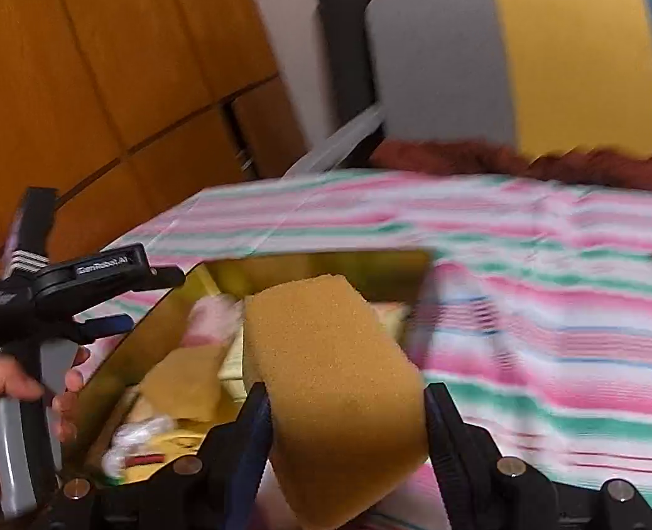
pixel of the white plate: White plate not found.
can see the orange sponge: True.
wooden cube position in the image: Not in frame.
